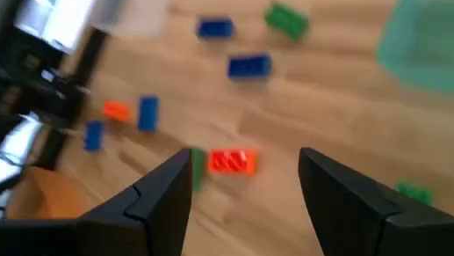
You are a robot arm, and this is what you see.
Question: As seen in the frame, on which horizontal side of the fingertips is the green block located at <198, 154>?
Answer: left

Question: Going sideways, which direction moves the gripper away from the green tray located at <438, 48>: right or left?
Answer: left

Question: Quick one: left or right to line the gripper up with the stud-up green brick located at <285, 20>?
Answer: right

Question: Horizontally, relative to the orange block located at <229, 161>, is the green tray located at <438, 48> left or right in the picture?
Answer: right

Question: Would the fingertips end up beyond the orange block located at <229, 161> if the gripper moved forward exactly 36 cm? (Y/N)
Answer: Y

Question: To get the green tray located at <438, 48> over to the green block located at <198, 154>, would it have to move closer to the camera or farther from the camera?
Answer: farther

